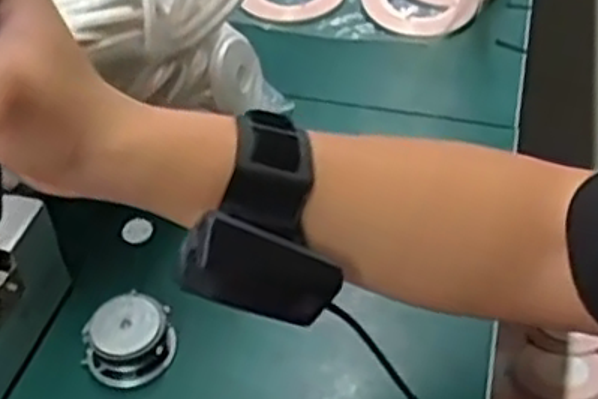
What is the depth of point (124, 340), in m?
0.491
